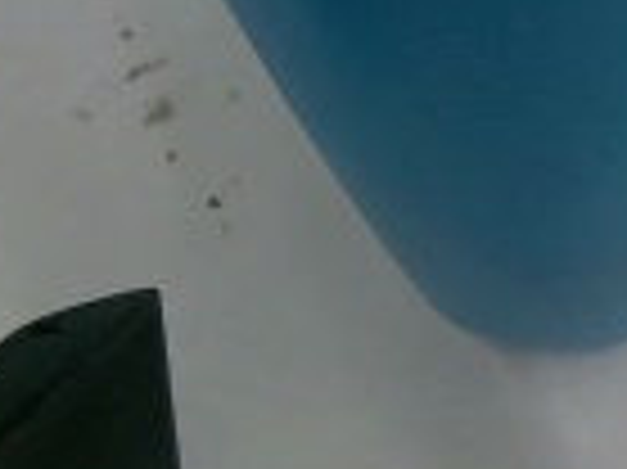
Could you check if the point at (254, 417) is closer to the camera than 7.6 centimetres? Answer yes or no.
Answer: No.
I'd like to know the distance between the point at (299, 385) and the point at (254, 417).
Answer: About 0.9 centimetres.
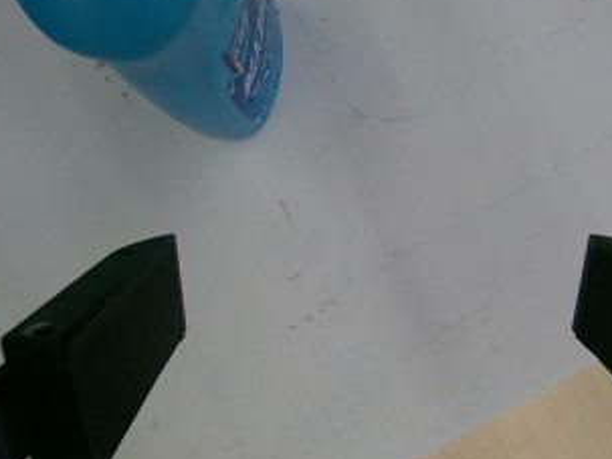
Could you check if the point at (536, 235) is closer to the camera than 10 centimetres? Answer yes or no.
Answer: No.
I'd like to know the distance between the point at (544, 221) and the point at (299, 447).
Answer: About 20.8 centimetres.
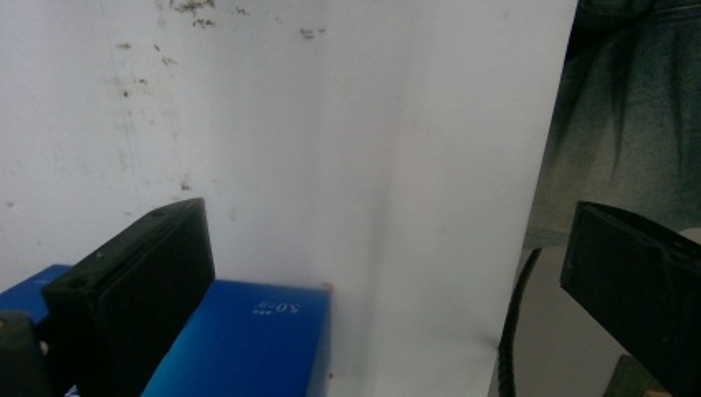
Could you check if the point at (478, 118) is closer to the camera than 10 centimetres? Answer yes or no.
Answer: No.
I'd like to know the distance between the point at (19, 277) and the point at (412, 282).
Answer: About 34.5 centimetres.
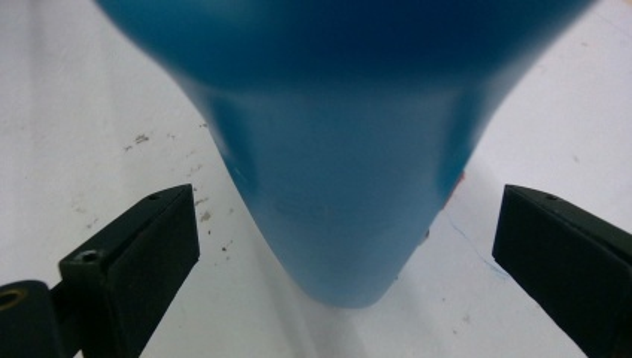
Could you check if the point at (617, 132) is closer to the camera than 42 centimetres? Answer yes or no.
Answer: Yes.
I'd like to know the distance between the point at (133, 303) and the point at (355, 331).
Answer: About 11.1 centimetres.
